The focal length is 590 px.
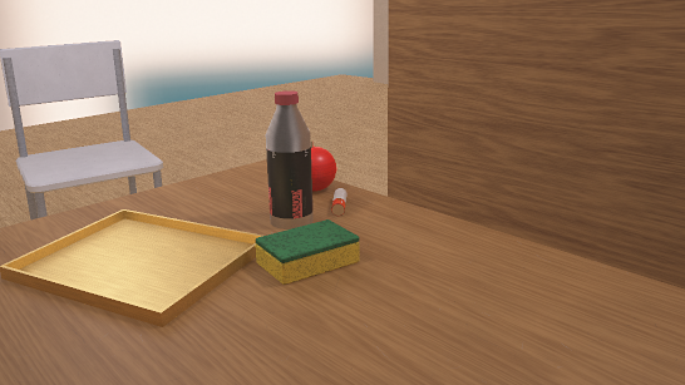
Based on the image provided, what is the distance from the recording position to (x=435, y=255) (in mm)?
701

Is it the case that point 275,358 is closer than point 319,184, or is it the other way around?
point 275,358

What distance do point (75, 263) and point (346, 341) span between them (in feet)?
1.135

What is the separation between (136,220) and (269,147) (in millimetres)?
218

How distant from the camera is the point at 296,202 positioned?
764 millimetres

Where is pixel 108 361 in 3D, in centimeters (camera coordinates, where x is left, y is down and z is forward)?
(20.1, 14.5, 50.3)

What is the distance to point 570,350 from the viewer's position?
1.726ft

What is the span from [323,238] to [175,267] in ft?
0.560

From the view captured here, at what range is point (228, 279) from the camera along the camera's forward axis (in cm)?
64.5

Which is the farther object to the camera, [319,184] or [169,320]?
[319,184]

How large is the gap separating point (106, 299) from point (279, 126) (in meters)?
0.292

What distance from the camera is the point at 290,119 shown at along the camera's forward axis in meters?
0.737

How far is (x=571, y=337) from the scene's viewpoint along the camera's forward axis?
1.784ft

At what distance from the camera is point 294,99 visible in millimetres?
736

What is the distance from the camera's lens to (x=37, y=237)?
2.471 feet

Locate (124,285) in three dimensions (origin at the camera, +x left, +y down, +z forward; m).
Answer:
(0.234, 0.100, 0.625)
